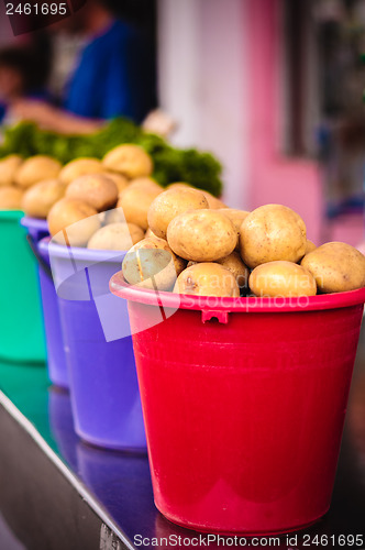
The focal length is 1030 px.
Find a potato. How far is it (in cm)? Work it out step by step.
Position in the image: (201, 235)
Opposite edges: (167, 233), (236, 238)
Apparent span = sqrt((236 - 167)**2 + (238 - 233)**2) = 69 px
Physical span ~ 7.7 cm
Distance from the camera = focal length * physical span / apparent span = 1030 * 7.7 / 69 = 114.9 cm
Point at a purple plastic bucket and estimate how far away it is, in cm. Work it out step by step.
Position in the image: (98, 348)
Opposite edges: (78, 249), (118, 449)
Apparent span = sqrt((118 - 78)**2 + (449 - 249)**2) = 204 px
Physical span ~ 26.6 cm
Distance from the camera = focal length * physical span / apparent span = 1030 * 26.6 / 204 = 134.3 cm
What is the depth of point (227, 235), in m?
1.14
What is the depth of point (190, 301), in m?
1.07
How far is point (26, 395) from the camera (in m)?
1.55
